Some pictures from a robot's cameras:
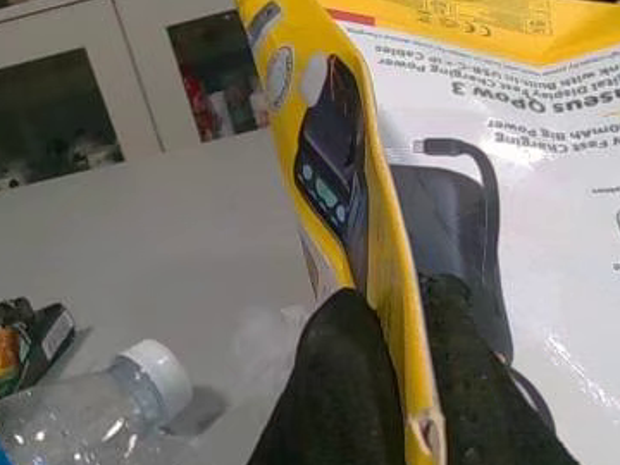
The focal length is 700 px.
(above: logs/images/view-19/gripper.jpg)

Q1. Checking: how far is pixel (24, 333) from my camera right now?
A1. 336 millimeters

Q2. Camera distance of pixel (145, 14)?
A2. 1050 millimeters

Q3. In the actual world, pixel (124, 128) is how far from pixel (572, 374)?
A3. 1062 millimeters

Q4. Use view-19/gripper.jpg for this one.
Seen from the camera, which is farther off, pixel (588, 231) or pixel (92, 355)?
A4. Pixel (92, 355)

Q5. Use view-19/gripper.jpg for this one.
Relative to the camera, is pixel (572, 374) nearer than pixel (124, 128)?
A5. Yep

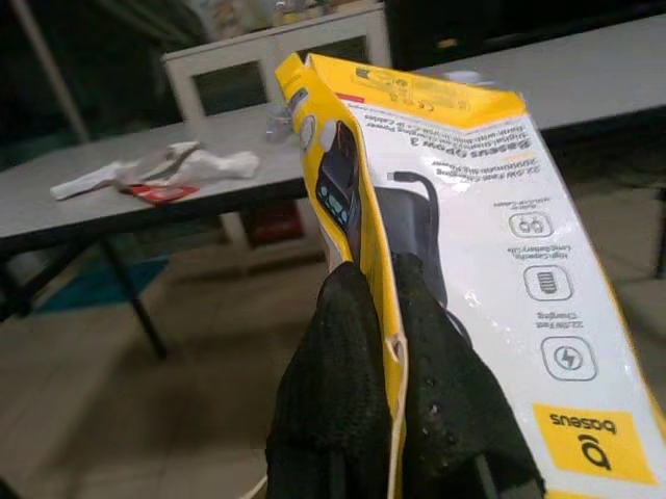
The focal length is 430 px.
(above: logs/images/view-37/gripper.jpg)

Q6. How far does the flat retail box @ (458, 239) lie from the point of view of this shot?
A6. 132 millimeters

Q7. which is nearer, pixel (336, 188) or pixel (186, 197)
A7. Pixel (336, 188)

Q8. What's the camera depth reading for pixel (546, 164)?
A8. 144 millimeters

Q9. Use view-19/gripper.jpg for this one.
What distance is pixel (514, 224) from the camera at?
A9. 136 millimeters

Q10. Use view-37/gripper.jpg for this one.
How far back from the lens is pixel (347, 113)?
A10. 122 millimeters

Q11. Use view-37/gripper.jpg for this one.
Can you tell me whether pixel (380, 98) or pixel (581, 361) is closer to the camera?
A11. Pixel (581, 361)

